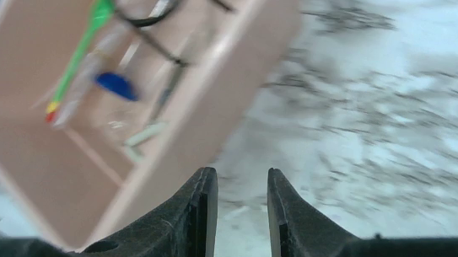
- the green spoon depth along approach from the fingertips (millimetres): 243
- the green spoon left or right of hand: left
